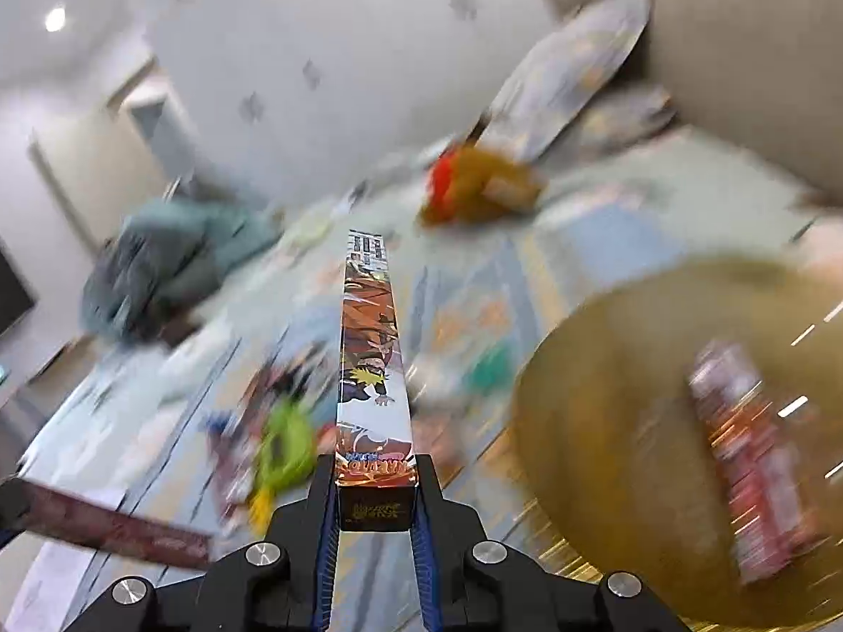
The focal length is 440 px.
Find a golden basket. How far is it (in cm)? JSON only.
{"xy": [614, 364], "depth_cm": 27.8}
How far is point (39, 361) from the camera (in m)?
1.971
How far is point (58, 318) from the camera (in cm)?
215.8
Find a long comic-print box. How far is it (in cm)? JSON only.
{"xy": [372, 378], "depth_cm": 13.1}
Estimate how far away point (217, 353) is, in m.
0.794
